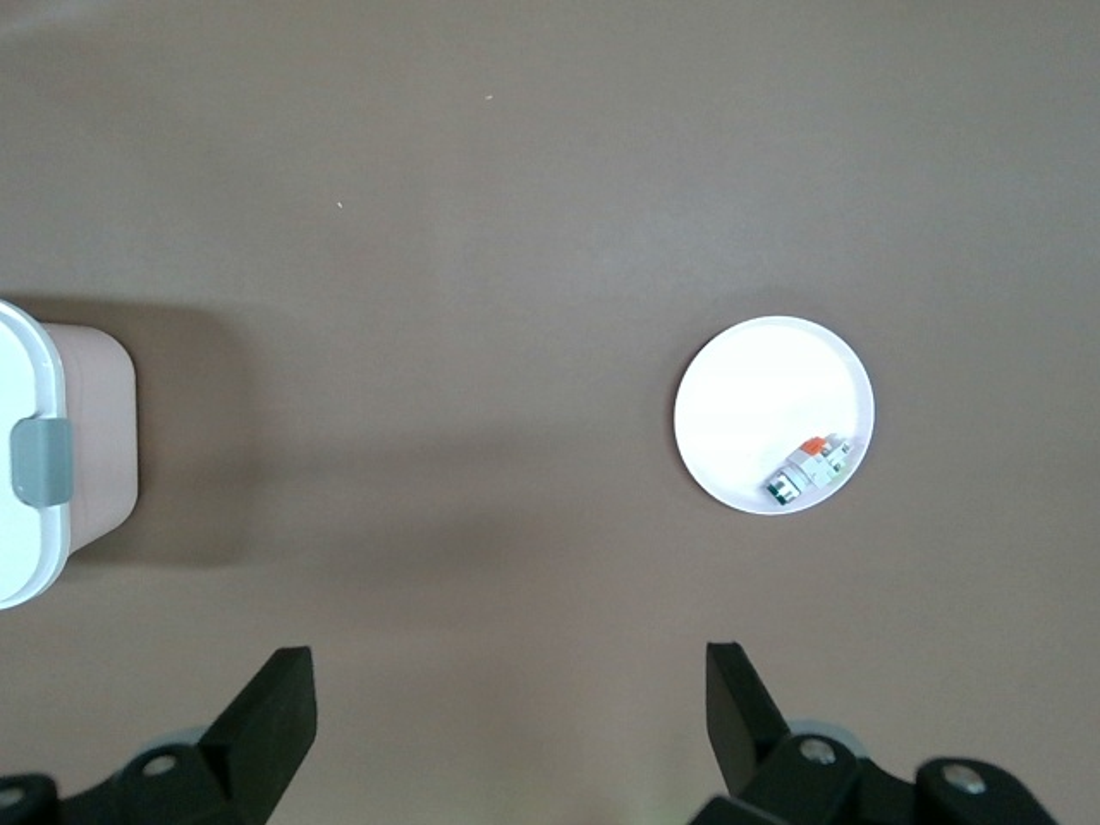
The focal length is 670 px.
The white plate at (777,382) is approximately 18.7cm in width.
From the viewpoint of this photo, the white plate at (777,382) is 62.3cm away.
